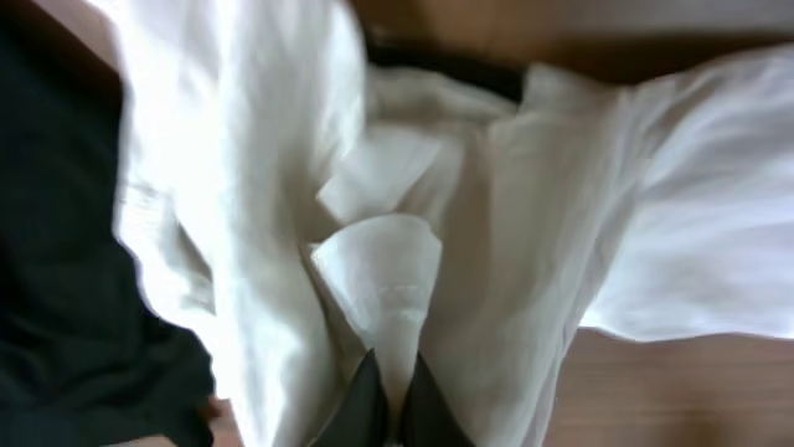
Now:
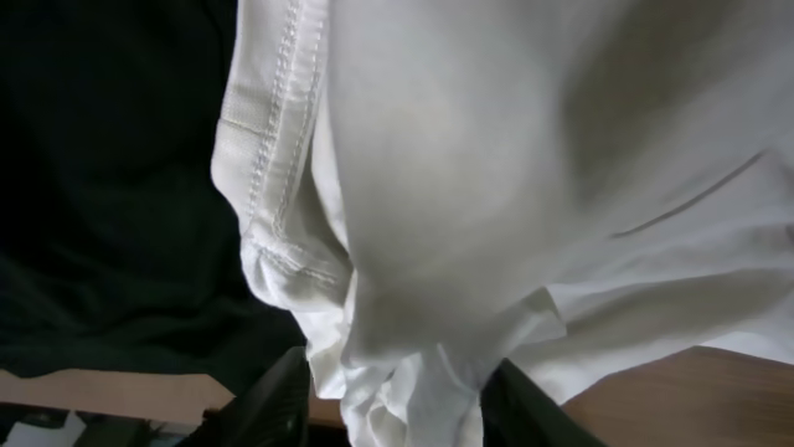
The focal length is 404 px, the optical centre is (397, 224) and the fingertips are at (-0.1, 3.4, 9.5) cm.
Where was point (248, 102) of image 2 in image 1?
[137, 190]
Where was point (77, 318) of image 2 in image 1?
[28, 390]
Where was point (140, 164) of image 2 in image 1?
[78, 243]
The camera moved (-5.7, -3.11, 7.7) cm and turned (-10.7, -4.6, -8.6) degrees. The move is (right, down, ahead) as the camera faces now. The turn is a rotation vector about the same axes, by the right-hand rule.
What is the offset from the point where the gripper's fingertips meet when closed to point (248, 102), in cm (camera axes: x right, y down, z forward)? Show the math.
Same point in image 1: (137, 190)
Lens distortion: small
With the camera's turn undone = (137, 190) rotated by (10.7, 4.6, 8.6) degrees = (184, 79)
Disparity in x = 184 - 248 = -64 px
Pixels from centre = 184 - 397 = -213 px
Depth = (focal length * move right - pixels from centre * move ahead) / disparity = (404 * (-5.7) - (-213) * 7.7) / (-64) = (-2302.8 - (-1640.1)) / (-64) = -662.7 / (-64) = 10.4 cm
Right of the camera = (x - centre x) * depth / focal length = (248 - 397) * 10.4 / 404 = -3.8 cm
Down from the camera = (y - centre y) * depth / focal length = (102 - 224) * 10.4 / 404 = -3.1 cm
Offset = (right, down, depth) - fingertips = (-3.8, -3.1, 10.4) - (-0.1, 3.4, 9.5) = (-3.7, -6.5, 0.9) cm
Between the fingers? no
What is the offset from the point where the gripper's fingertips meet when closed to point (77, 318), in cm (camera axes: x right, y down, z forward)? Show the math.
Same point in image 1: (28, 390)
Lens distortion: small
With the camera's turn undone = (28, 390) rotated by (10.7, 4.6, 8.6) degrees = (84, 252)
Disparity in y = 252 - 318 = -66 px
Pixels from centre = 252 - 224 = 28 px
Depth = (focal length * move down - pixels from centre * move ahead) / disparity = (404 * (-3.11) - 28 * 7.7) / (-66) = (-1256.44 - 215.6) / (-66) = -1472.04 / (-66) = 22.3 cm
Right of the camera: about -17.9 cm
Down from the camera: about 5.3 cm
Offset = (right, down, depth) - fingertips = (-17.9, 5.3, 22.3) - (-0.1, 3.4, 9.5) = (-17.8, 1.9, 12.8) cm
Between the fingers? no
